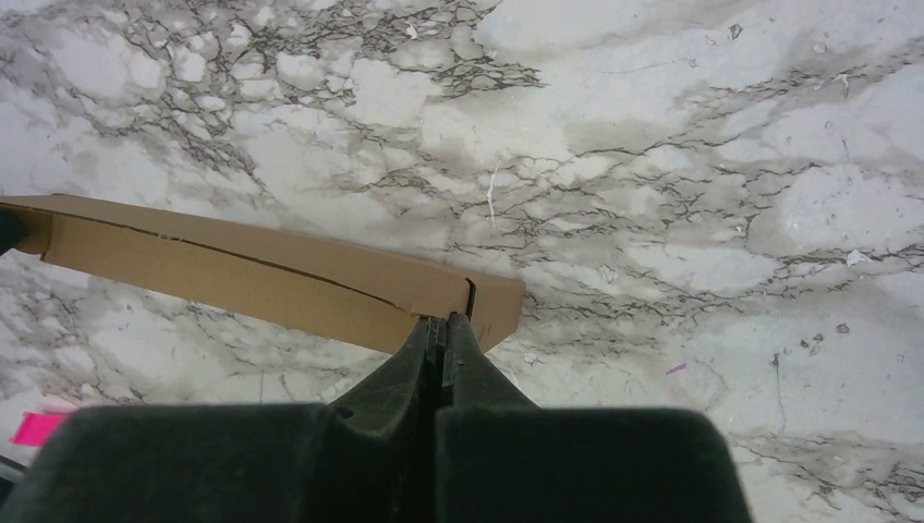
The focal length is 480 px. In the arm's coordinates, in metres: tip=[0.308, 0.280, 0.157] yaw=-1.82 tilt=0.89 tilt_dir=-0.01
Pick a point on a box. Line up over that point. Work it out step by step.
Box: at (351, 293)
Going straight down, the gripper lands at: (521, 293)
Offset right in the image ≈ -0.037 m
Offset up in the image ≈ 0.009 m
Image right, in the arm's axes = (cos(yaw), sin(yaw)) = (cos(-1.82), sin(-1.82)) = (-0.247, -0.969)
Image up, in the arm's axes = (-sin(yaw), cos(yaw)) = (0.969, -0.247)
Move = offset right × image right + offset up × image up = -0.037 × (-0.247, -0.969) + 0.009 × (0.969, -0.247) = (0.018, 0.034) m
Target = tip + move = (0.308, 0.280) + (0.018, 0.034) = (0.326, 0.314) m
Distance to move = √(0.018² + 0.034²) = 0.038 m
Lined up already (within 0.02 m)? 0.038 ≥ 0.02, so no
